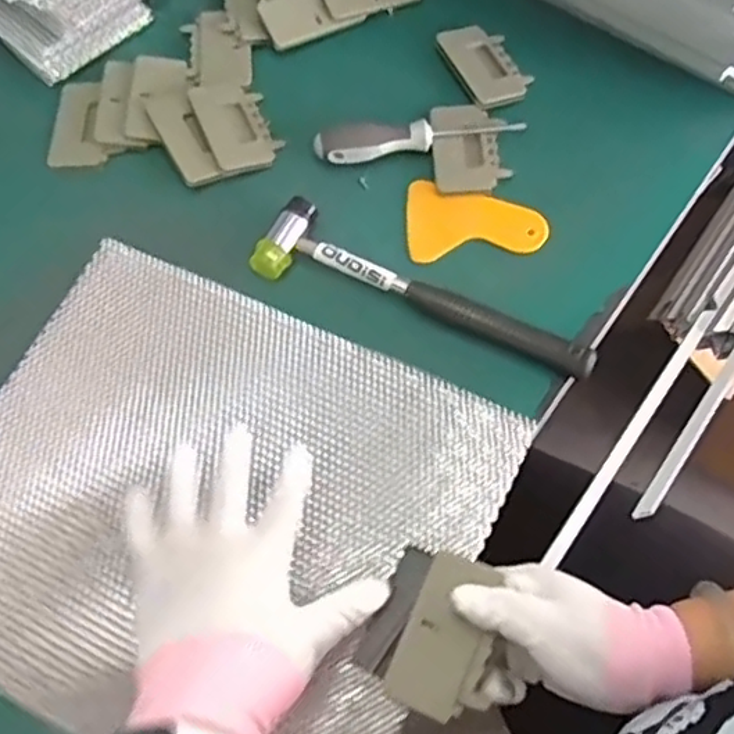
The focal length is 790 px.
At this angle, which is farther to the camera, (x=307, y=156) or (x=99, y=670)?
(x=307, y=156)

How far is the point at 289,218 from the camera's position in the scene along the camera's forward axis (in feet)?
1.843

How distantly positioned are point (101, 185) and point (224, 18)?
18.2 cm

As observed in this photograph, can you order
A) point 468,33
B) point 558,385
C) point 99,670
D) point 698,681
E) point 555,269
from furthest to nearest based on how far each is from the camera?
point 468,33, point 555,269, point 558,385, point 99,670, point 698,681

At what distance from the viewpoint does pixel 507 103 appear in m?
0.612

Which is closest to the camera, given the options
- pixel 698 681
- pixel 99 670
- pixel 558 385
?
pixel 698 681

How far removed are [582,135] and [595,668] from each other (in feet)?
1.269

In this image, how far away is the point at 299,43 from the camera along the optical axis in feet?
2.165

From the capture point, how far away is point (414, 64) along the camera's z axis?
656mm

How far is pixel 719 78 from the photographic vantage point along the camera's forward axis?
22.77 inches

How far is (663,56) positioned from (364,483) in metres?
0.412

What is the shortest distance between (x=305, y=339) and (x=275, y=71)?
0.256 m

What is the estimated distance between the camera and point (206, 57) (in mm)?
651

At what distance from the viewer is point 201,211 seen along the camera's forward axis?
0.592 m

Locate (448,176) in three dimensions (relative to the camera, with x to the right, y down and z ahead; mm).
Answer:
(61, -142, 588)

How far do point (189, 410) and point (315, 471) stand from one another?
8.9 cm

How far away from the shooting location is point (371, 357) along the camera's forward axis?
1.709 ft

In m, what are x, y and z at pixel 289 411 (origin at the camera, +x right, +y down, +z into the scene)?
(-0.049, 0.028, 0.505)

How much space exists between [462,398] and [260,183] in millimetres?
234

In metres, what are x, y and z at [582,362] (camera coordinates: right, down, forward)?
(0.140, -0.003, 0.506)

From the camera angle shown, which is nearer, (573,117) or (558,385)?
(558,385)

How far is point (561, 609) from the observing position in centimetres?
42.9
